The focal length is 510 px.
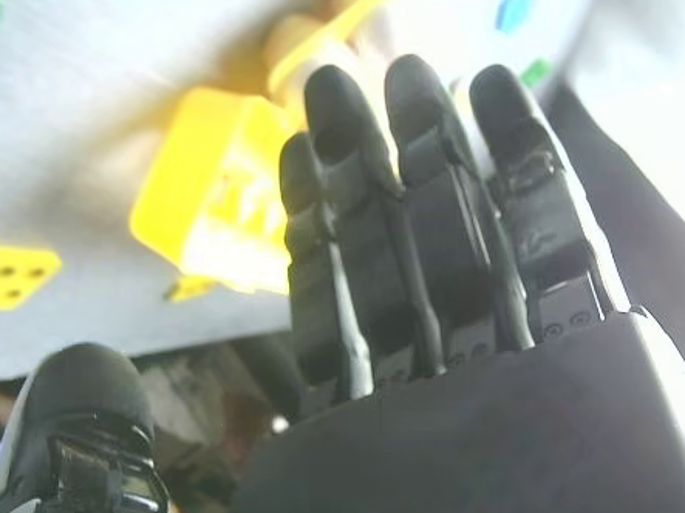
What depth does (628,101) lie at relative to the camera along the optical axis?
1.929 ft

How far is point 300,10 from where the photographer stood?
26.7 centimetres

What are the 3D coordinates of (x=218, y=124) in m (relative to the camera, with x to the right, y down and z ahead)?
(-0.057, -0.061, 0.251)

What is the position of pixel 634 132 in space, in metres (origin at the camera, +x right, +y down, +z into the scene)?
(0.356, -0.153, 0.605)

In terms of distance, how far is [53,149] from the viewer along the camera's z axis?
0.242 m

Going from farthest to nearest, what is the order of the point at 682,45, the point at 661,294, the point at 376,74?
1. the point at 661,294
2. the point at 682,45
3. the point at 376,74

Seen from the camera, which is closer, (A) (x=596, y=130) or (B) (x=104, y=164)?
(B) (x=104, y=164)

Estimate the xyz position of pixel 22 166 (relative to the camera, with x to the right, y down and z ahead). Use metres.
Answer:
(-0.138, -0.038, 0.238)

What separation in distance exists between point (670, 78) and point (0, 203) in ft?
1.950

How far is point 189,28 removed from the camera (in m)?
0.235

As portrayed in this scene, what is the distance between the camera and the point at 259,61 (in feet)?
0.916

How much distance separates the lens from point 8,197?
24.7 cm

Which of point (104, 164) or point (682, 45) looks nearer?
point (104, 164)

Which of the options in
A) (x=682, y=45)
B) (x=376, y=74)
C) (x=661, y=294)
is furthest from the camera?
(x=661, y=294)

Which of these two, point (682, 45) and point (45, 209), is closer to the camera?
point (45, 209)

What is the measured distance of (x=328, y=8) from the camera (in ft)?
0.888

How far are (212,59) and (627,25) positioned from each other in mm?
469

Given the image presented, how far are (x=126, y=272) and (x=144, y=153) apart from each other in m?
0.120

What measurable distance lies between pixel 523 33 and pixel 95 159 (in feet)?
1.260

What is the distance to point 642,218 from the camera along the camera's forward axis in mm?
650

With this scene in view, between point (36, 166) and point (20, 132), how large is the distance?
23 millimetres

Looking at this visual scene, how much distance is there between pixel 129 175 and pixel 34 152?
0.057m

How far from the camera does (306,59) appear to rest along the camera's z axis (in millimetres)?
252
